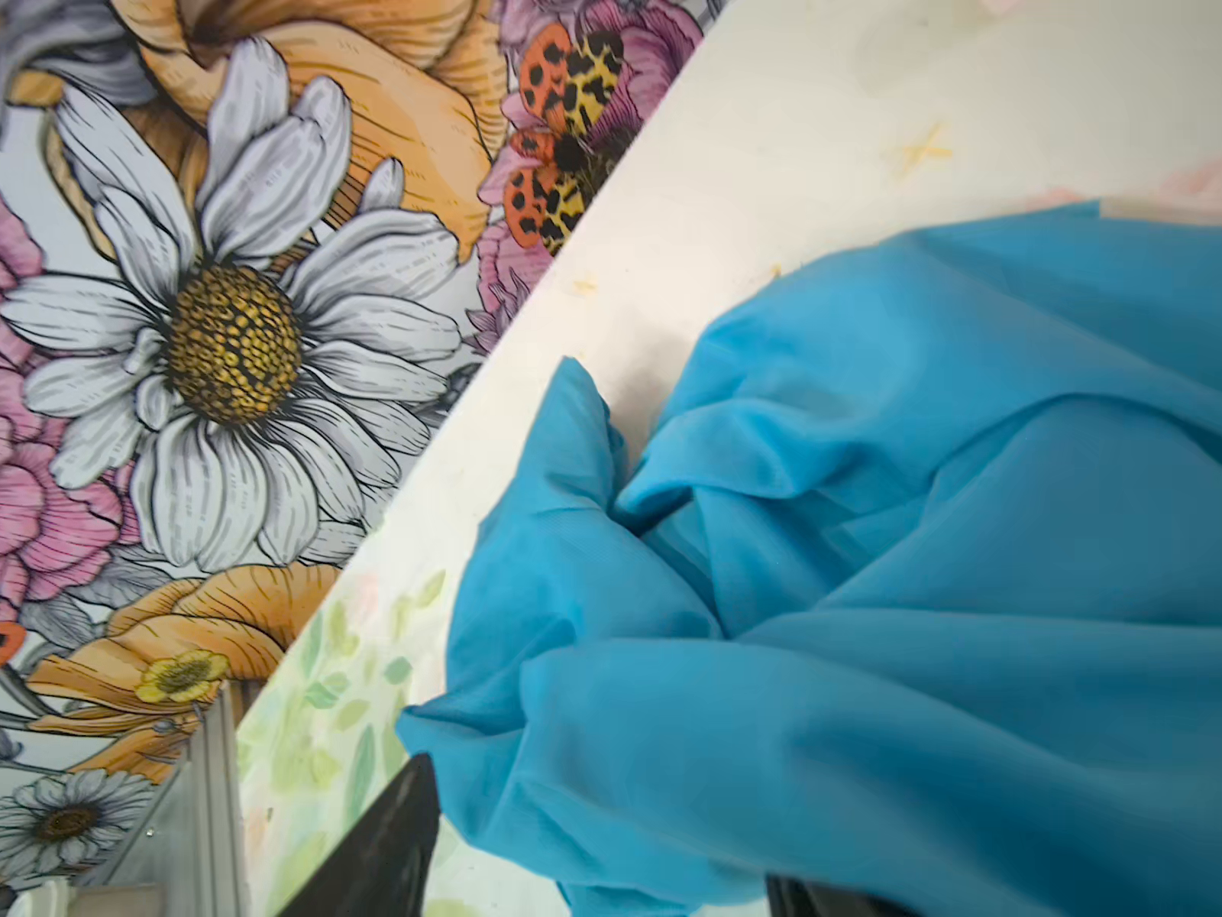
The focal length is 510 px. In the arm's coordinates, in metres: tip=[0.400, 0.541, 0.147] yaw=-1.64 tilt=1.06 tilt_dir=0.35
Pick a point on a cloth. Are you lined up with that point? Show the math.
Cloth: pixel (1040, 545)
Where the gripper would land if lowered straight down: (794, 764)
Error right in the picture ≈ 0.080 m
Error up in the picture ≈ 0.042 m
Picture right, in the arm's axes = (cos(yaw), sin(yaw)) = (cos(-1.64), sin(-1.64)) = (-0.069, -0.998)
Picture up, in the arm's axes = (-sin(yaw), cos(yaw)) = (0.998, -0.069)
Move = error right · picture right + error up · picture up = 0.080 · (-0.069, -0.998) + 0.042 · (0.998, -0.069) = (0.036, -0.083) m
Goal = tip + move = (0.400, 0.541) + (0.036, -0.083) = (0.436, 0.458) m
Length of the move = √(0.036² + (-0.083)²) = 0.090 m
Lined up (within 0.02 m)? 0.090 ≥ 0.02, so no
